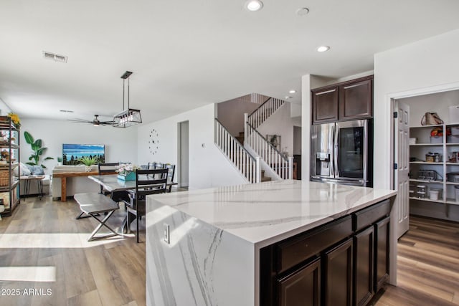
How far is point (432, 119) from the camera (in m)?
4.035
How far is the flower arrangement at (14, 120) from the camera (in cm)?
480.5
